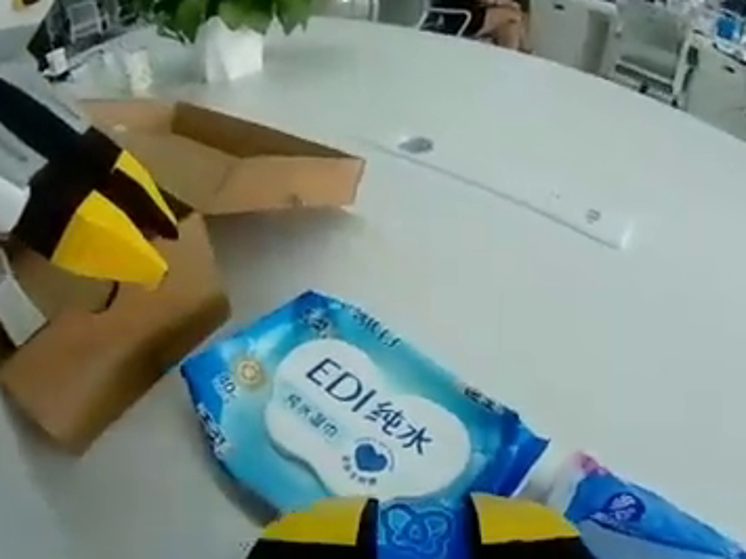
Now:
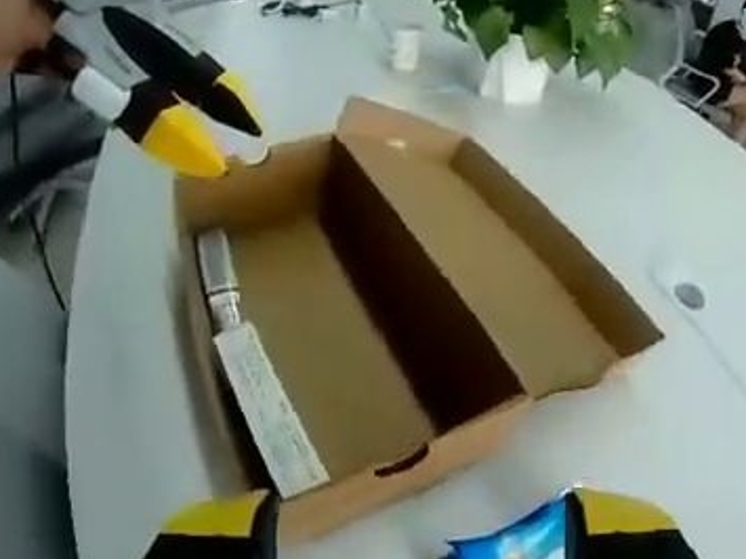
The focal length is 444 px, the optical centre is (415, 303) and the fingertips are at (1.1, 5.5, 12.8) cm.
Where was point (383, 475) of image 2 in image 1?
[96, 313]
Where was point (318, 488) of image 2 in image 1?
[40, 329]
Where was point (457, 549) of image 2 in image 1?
[184, 371]
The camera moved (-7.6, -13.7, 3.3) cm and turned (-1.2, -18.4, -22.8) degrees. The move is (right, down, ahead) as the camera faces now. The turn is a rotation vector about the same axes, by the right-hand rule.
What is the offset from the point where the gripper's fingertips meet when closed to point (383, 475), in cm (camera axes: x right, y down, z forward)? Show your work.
Match in image 1: (96, 313)
Lens distortion: too large to triangulate
Depth by eye ≈ 20.3 cm
Right of the camera ≈ -1.5 cm
Down from the camera ≈ 8.3 cm
From the fingertips = (right, down, depth) - fingertips = (-1.5, 8.3, 20.3) - (1.1, 5.5, 12.8) = (-2.6, 2.8, 7.5) cm
Between the fingers? no
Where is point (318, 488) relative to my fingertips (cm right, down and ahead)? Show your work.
Match in image 1: (40, 329)
Lens distortion: too large to triangulate
Depth by eye ≈ 18.2 cm
Right of the camera ≈ -4.3 cm
Down from the camera ≈ 8.2 cm
From the fingertips = (right, down, depth) - fingertips = (-4.3, 8.2, 18.2) - (1.1, 5.5, 12.8) = (-5.4, 2.7, 5.4) cm
Between the fingers? no
